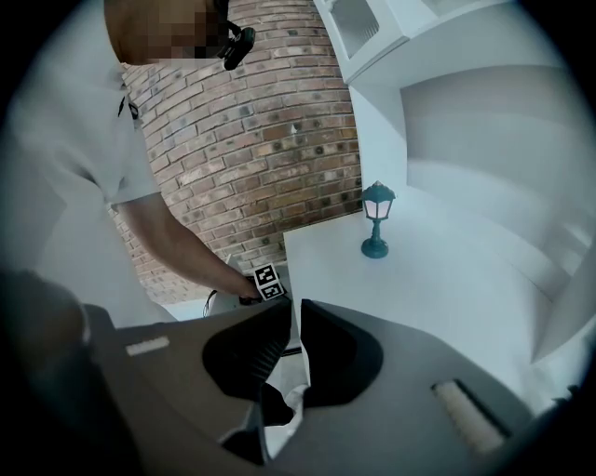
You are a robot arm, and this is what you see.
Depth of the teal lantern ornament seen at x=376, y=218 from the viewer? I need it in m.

0.299 meters

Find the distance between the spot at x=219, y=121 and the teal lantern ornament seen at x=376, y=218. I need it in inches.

25.8 inches

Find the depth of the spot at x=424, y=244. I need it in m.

0.319 meters

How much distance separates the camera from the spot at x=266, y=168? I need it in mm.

554 millimeters

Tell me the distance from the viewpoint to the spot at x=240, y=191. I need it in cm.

57.7 centimeters

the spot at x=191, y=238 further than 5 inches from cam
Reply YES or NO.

YES

